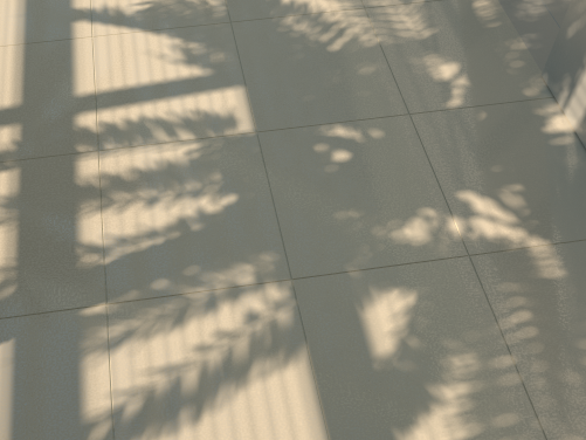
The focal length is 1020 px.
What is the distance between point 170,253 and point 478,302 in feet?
4.67

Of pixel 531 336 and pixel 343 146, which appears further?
pixel 343 146

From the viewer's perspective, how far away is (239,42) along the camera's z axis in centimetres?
609

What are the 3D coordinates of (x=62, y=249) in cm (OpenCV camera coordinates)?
(-107, 14, 476)

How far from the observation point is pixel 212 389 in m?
4.09

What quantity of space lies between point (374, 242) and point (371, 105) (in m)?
1.10

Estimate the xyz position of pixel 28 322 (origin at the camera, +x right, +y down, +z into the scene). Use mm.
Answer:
(-1141, 445, 4407)

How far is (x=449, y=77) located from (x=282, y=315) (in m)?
2.03

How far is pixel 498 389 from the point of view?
159 inches

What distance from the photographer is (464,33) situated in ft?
20.0

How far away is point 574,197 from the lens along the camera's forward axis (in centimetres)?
494

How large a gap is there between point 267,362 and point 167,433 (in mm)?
524

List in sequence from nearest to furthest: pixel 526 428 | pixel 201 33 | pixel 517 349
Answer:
1. pixel 526 428
2. pixel 517 349
3. pixel 201 33

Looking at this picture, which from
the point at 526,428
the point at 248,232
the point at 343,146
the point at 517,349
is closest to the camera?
the point at 526,428

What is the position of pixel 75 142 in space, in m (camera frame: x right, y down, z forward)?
(-1.13, -0.40, 5.39)

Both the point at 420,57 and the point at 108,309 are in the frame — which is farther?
the point at 420,57

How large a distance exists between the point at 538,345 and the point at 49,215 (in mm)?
2375

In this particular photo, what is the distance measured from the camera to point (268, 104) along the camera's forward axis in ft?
18.4

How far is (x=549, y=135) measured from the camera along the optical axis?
5324 millimetres

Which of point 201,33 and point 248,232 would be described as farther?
point 201,33

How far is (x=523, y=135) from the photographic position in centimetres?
533

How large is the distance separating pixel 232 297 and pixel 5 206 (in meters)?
1.31

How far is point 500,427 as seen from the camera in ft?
12.8
